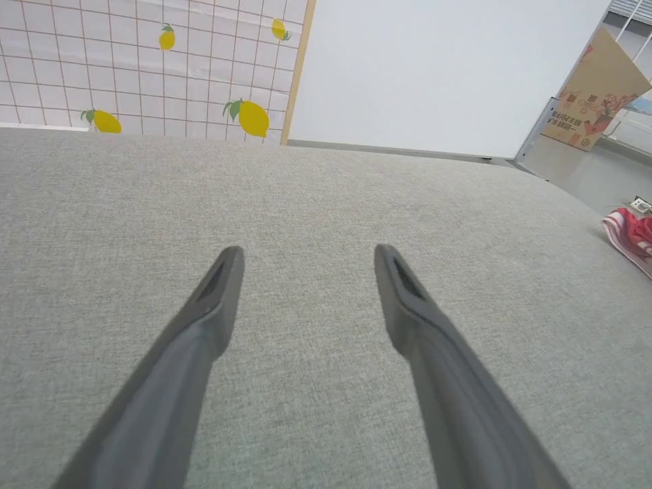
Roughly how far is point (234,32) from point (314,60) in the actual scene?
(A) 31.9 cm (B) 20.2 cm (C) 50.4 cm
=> (A) 31.9 cm
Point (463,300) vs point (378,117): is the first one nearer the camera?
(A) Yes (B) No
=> (A) Yes
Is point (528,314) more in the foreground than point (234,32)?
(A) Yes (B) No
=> (A) Yes
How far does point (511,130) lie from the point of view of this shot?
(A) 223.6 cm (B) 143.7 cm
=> (B) 143.7 cm
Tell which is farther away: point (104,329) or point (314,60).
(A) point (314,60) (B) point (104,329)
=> (A) point (314,60)
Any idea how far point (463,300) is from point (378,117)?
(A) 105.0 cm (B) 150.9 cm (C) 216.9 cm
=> (A) 105.0 cm
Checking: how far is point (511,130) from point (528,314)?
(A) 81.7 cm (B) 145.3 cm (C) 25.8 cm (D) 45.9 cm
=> (B) 145.3 cm
